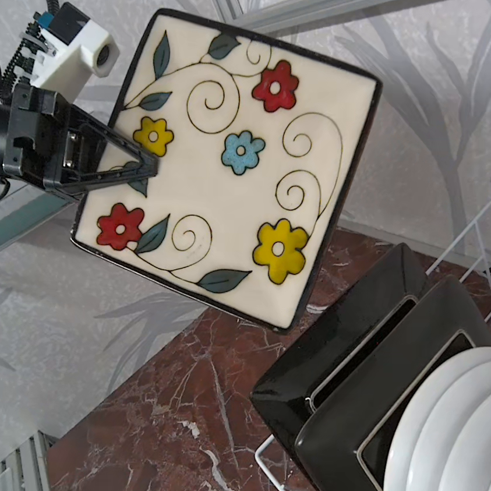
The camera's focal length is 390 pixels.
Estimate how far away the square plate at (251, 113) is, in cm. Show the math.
Physical size ≈ 21.4 cm
Edges: (178, 291), (271, 39)
Size in the image = √((271 - 178)² + (291 - 39)²) = 269 px
Depth = focal length · physical size / size in the image = 390 · 21.4 / 269 = 31.0 cm
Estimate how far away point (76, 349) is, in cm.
77.6
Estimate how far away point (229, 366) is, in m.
0.69
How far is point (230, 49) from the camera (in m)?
0.34
